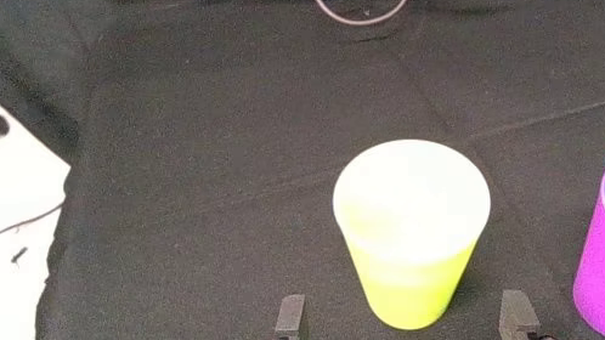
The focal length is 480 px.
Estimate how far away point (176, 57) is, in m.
0.41
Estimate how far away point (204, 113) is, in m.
0.36
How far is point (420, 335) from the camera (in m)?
0.24
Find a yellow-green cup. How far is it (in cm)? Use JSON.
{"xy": [411, 198], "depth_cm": 21.9}
